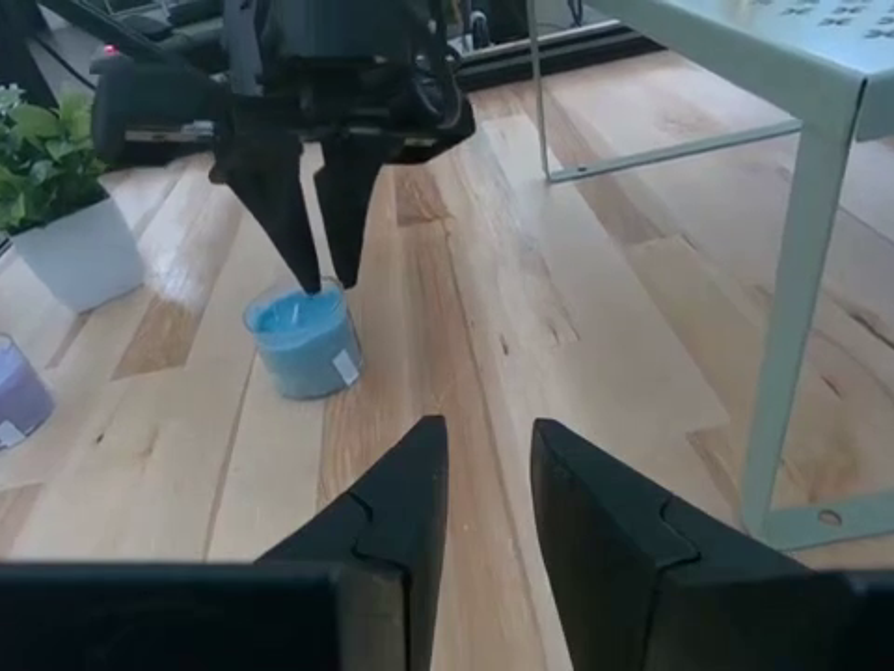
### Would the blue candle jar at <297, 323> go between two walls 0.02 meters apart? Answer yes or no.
No

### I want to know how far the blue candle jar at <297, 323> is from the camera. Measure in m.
I'd estimate 0.289 meters.

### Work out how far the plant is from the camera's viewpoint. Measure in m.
0.351 meters.

